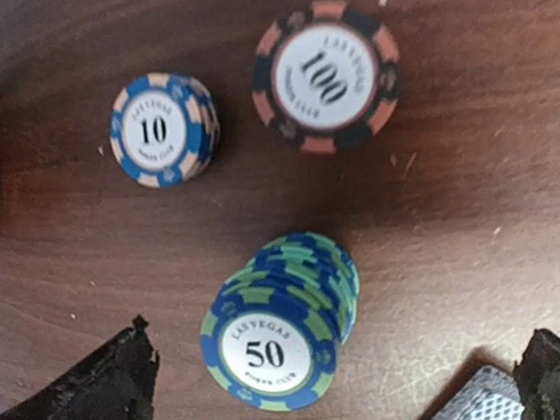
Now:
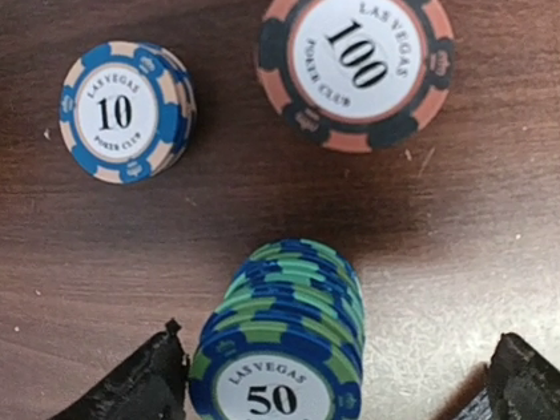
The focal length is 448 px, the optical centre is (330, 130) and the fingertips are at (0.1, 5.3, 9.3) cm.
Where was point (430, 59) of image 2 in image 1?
[380, 77]
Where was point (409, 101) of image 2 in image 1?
[364, 111]
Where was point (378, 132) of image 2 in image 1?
[342, 136]
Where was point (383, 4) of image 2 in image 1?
[342, 36]
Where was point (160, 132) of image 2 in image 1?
[188, 145]
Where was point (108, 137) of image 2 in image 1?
[148, 150]
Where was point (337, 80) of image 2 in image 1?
[309, 98]
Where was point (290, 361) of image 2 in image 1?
[277, 319]
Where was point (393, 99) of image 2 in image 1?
[352, 110]
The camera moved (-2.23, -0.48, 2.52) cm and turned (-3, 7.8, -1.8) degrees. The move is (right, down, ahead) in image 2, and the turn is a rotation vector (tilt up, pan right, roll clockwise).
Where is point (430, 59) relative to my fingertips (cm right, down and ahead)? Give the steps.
In image 1: (380, 77)
Lens distortion: small
Without the rotation = (380, 77) rotated by (3, -7.8, 1.8) degrees = (321, 54)
Parallax in x = 321 - 430 = -109 px
Pixels from centre = 321 - 330 = -9 px
Depth = (focal length * move right - pixels from centre * move ahead) / parallax = (448 * (-2.23) - (-9) * 2.52) / (-109) = (-999.04 - (-22.68)) / (-109) = -976.36 / (-109) = 9.0 cm
Right of the camera = (x - centre x) * depth / focal length = (430 - 330) * 9.0 / 448 = 2.0 cm
Down from the camera = (y - centre y) * depth / focal length = (59 - 130) * 9.0 / 448 = -1.4 cm
From the fingertips = (right, down, depth) - fingertips = (2.0, -1.4, 9.0) - (0.1, 5.3, 9.3) = (1.9, -6.7, -0.3) cm
Would closing now pinch that exact spot? no
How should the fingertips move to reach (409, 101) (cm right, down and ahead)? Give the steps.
In image 1: (364, 111)
Lens distortion: small
Without the rotation = (364, 111) rotated by (3, -7.8, 1.8) degrees = (304, 88)
Parallax in x = 304 - 409 = -105 px
Pixels from centre = 304 - 330 = -26 px
Depth = (focal length * move right - pixels from centre * move ahead) / parallax = (448 * (-2.23) - (-26) * 2.52) / (-105) = (-999.04 - (-65.52)) / (-105) = -933.52 / (-105) = 8.9 cm
Right of the camera = (x - centre x) * depth / focal length = (409 - 330) * 8.9 / 448 = 1.6 cm
Down from the camera = (y - centre y) * depth / focal length = (101 - 130) * 8.9 / 448 = -0.6 cm
From the fingertips = (right, down, depth) - fingertips = (1.6, -0.6, 8.9) - (0.1, 5.3, 9.3) = (1.5, -5.9, -0.4) cm
Would closing now pinch that exact spot? no
